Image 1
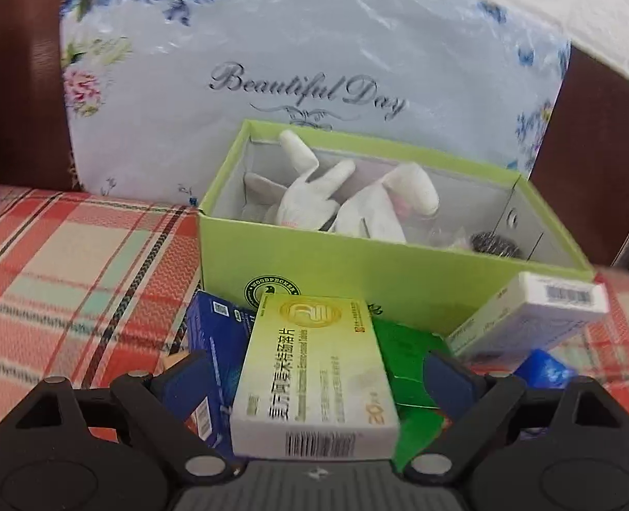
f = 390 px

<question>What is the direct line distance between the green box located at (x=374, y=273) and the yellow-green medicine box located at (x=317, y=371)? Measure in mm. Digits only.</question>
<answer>82</answer>
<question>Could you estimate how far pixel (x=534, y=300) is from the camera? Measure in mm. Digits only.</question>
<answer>170</answer>
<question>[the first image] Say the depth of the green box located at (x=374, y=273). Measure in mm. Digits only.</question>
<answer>227</answer>
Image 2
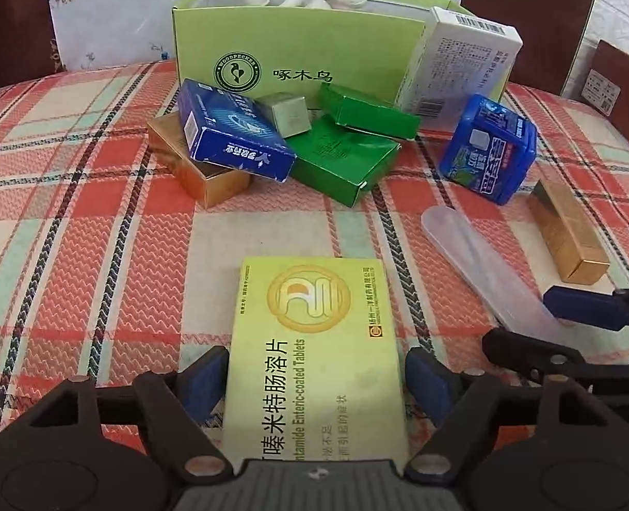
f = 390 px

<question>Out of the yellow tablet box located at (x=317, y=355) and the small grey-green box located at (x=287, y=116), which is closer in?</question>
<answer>yellow tablet box</answer>
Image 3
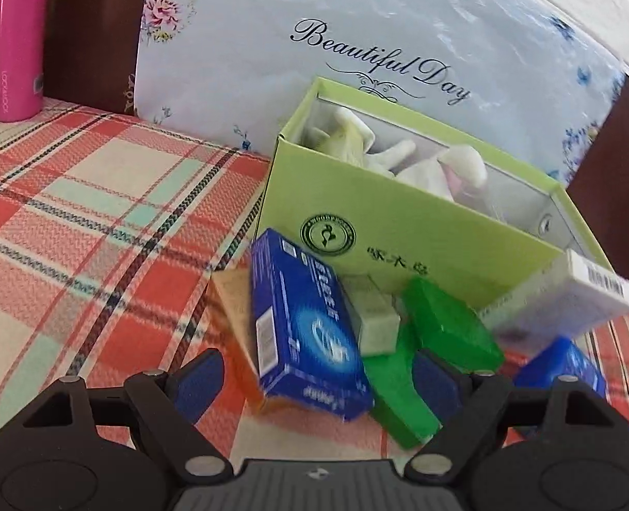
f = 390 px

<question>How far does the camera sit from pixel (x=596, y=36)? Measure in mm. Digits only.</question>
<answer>267</answer>
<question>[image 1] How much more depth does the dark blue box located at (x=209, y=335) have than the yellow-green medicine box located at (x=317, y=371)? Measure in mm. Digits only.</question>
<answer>33</answer>
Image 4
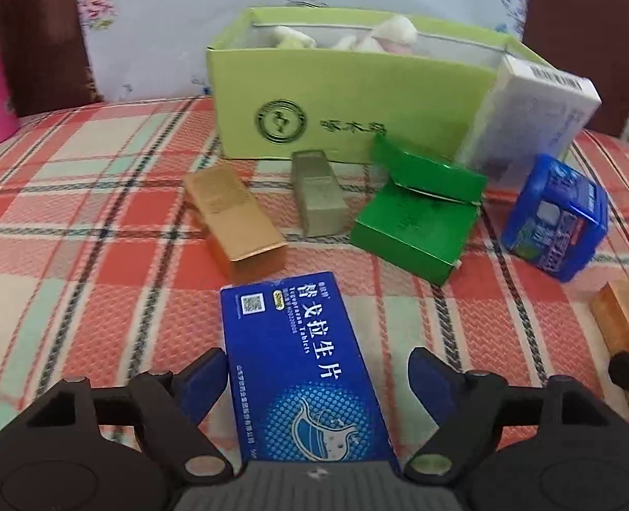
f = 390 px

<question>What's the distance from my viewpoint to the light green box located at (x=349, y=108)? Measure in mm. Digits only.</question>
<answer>244</answer>
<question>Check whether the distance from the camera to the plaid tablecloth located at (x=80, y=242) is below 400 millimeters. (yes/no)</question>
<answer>Yes.</answer>
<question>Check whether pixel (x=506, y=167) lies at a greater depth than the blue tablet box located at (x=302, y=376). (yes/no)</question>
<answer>Yes.</answer>
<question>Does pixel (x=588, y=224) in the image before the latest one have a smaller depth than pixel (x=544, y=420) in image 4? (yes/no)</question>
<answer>No.</answer>
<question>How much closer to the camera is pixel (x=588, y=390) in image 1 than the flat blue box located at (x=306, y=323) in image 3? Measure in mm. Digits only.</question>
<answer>108</answer>
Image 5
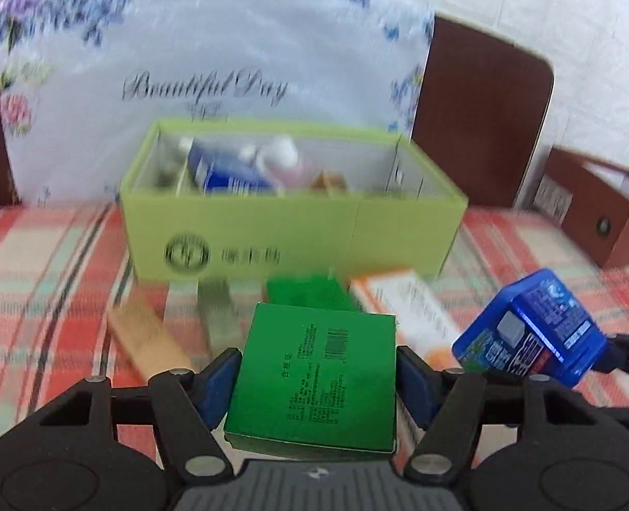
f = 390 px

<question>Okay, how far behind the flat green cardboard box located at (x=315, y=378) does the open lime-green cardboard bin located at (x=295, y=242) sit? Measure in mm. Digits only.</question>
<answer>167</answer>
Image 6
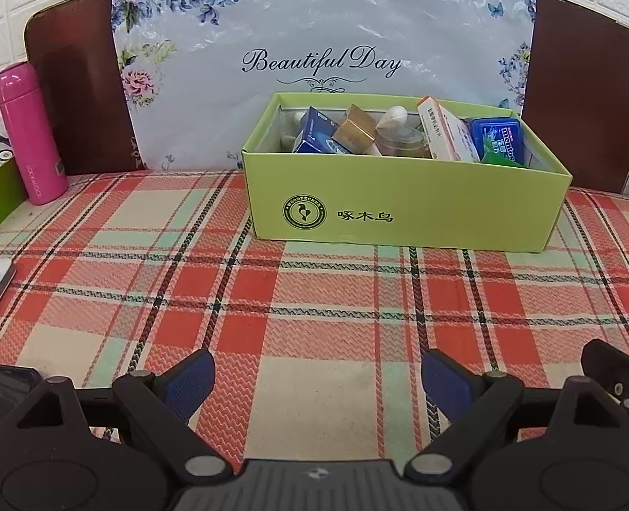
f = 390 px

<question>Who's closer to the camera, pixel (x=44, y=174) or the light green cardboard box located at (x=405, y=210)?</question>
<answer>light green cardboard box located at (x=405, y=210)</answer>
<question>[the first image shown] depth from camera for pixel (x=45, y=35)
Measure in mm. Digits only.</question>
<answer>261</answer>
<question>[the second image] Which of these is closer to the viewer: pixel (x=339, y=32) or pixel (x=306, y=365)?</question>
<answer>pixel (x=306, y=365)</answer>
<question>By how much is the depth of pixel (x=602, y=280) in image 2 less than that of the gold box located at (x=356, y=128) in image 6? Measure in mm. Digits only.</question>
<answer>97</answer>
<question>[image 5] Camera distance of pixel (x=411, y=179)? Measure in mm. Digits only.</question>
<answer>399</answer>
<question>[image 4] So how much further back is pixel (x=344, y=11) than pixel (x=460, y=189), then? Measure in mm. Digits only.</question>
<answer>104</answer>
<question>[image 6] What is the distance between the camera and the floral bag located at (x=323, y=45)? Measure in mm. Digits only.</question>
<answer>367</answer>
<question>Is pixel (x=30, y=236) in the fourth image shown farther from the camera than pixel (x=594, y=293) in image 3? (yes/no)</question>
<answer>Yes.</answer>
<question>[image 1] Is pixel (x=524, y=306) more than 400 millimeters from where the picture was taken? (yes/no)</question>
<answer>No.</answer>
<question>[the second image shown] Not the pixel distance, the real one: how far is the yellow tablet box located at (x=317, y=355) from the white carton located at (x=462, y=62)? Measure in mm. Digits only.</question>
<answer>217</answer>
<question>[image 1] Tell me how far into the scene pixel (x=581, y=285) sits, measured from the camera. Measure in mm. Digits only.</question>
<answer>177</answer>
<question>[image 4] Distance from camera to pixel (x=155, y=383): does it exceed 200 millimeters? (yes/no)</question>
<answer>No.</answer>
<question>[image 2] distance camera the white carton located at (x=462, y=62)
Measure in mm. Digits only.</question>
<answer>226</answer>
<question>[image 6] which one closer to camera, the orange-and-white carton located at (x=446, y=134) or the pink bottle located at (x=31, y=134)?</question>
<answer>orange-and-white carton</answer>
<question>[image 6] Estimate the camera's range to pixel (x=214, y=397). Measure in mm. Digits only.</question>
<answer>229</answer>
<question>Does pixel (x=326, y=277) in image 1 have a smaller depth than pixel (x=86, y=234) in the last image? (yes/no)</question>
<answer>Yes.</answer>
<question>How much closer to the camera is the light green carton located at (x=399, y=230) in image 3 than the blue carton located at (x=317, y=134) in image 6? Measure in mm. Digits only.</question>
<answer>76</answer>
